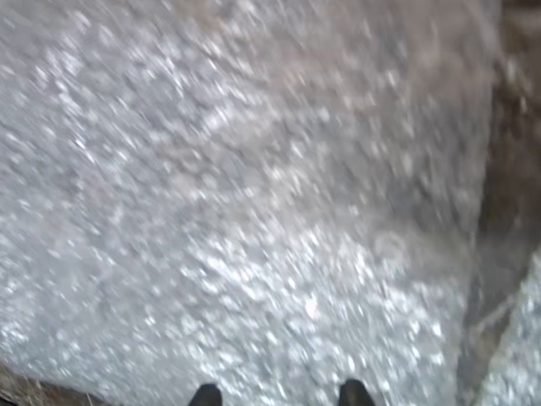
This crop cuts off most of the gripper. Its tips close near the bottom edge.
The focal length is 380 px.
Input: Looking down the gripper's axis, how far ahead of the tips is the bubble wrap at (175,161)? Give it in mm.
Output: About 85 millimeters.
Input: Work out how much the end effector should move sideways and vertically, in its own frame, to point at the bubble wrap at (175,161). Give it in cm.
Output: 4.6 centimeters left and 2.6 centimeters up.
